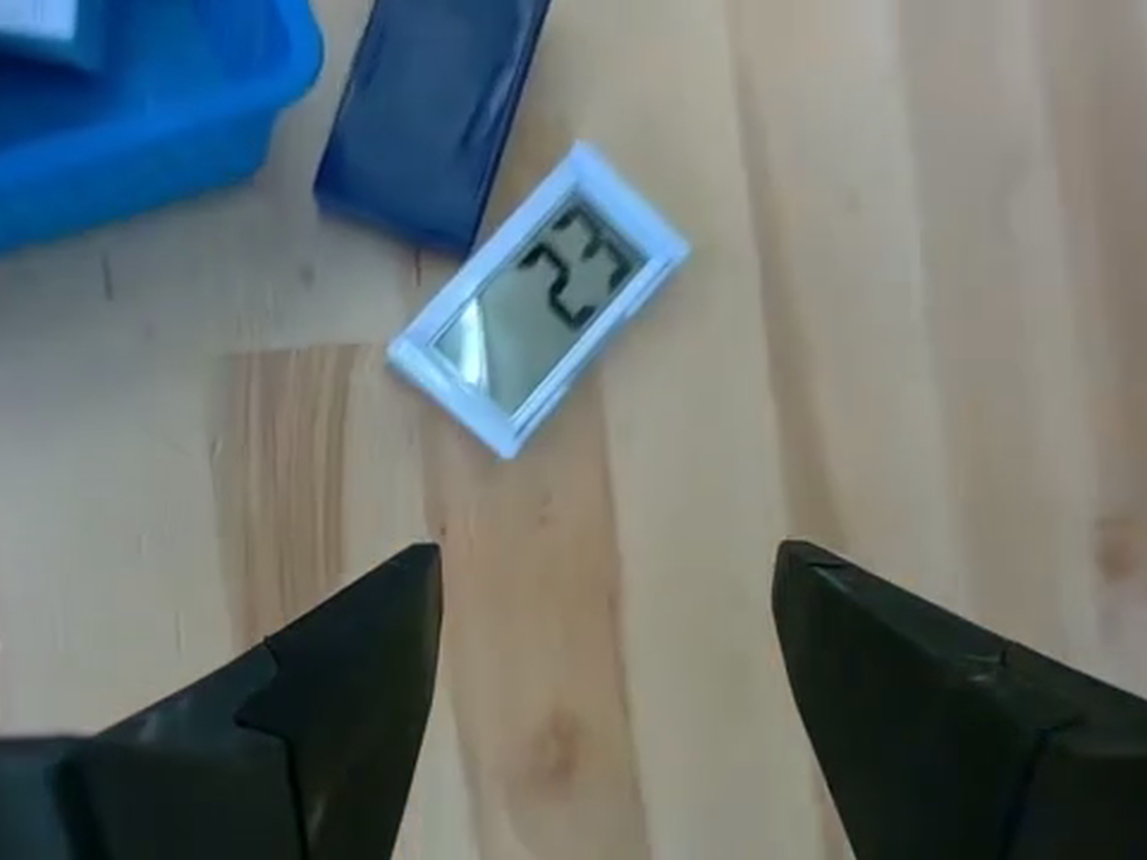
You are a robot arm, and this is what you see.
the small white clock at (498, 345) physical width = 3.3 cm
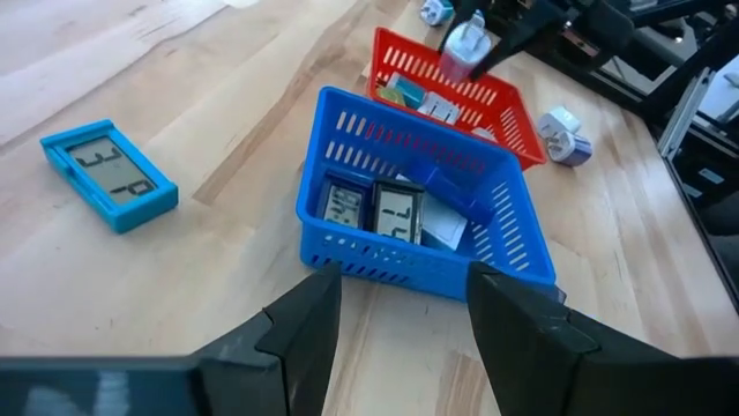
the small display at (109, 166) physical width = 2.1 cm
